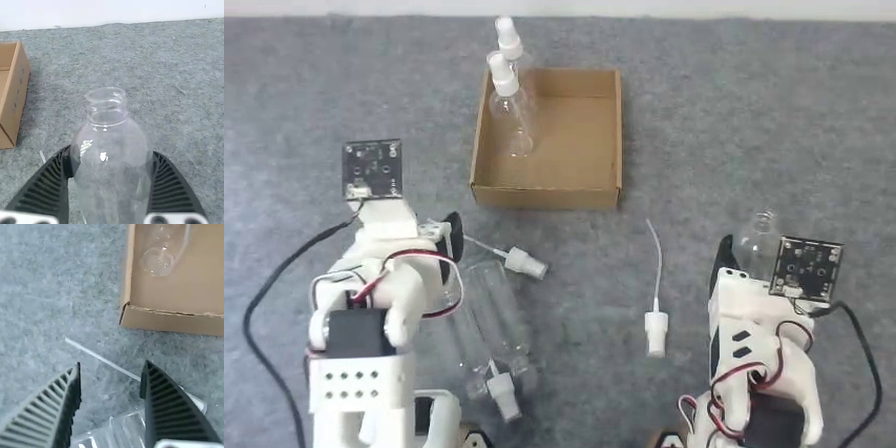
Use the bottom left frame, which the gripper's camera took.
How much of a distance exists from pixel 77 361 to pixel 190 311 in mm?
135

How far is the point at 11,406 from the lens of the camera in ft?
0.772

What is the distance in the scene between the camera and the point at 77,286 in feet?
0.960

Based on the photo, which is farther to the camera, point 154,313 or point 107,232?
point 107,232

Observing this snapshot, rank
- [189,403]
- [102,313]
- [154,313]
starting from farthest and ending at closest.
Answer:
1. [102,313]
2. [154,313]
3. [189,403]

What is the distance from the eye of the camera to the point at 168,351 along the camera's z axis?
0.263 metres

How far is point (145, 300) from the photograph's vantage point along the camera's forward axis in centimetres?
28.7

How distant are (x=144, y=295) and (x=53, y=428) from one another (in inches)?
8.78

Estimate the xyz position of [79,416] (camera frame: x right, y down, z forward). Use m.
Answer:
(-0.030, 0.074, 0.233)

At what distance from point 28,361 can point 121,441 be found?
0.384ft

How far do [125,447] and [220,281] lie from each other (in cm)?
21.3

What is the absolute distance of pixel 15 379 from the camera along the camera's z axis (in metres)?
0.245

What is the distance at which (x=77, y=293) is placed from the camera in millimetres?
289

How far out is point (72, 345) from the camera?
26.2 cm

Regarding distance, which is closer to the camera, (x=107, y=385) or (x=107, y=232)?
(x=107, y=385)

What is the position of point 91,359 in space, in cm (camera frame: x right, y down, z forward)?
(-2.1, 2.4, 25.6)

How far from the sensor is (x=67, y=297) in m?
0.286

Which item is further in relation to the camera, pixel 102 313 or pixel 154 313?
pixel 102 313

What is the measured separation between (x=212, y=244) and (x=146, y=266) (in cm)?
9.1

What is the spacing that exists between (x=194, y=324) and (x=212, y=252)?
13.2 cm

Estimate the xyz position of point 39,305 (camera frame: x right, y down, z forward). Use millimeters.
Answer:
(-80, -33, 280)

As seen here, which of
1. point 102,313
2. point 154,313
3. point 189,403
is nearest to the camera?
point 189,403

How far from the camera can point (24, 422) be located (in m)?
0.091
